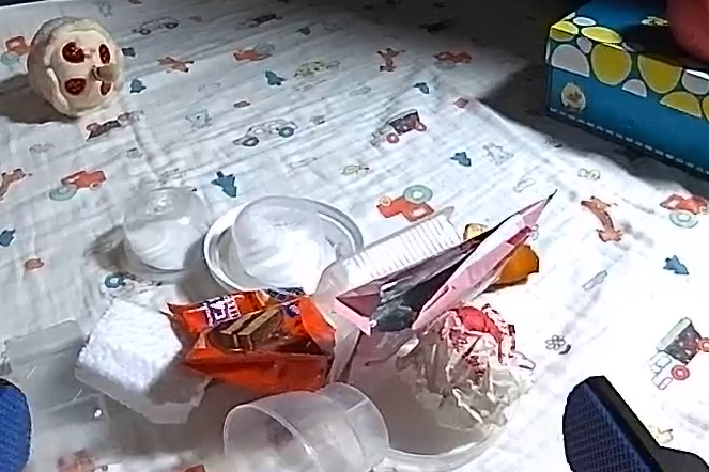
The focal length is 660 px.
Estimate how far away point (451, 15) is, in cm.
71.9
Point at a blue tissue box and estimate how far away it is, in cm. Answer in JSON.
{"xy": [621, 77], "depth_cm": 45.0}
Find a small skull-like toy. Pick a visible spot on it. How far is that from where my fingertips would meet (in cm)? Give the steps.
Where the fingertips would meet: at (289, 370), depth ~ 13.1 cm
Small skull-like toy: at (75, 58), depth ~ 53.1 cm
Forward = object depth - fingertip depth = 53.1 - 13.1 = 40.0 cm
Right of the fingertips ~ -18.2 cm
Down from the fingertips ~ -15.4 cm
Distance = sqrt(forward**2 + right**2 + down**2) = sqrt(40.0**2 + (-18.2)**2 + (-15.4)**2) = 46.6 cm
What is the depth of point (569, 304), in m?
0.357
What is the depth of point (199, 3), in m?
0.769
